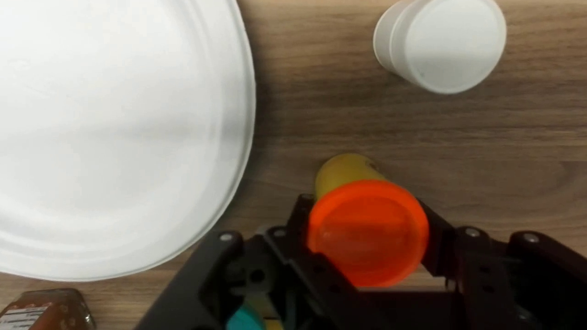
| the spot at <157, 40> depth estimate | 15.8 centimeters |
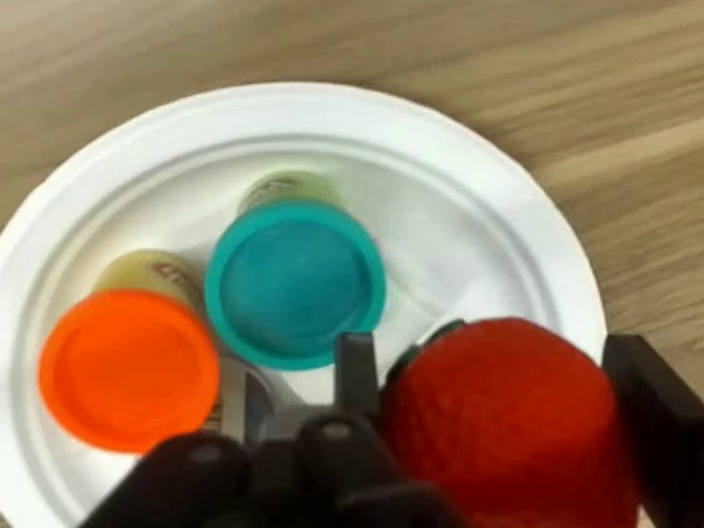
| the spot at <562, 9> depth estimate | 26.7 centimeters |
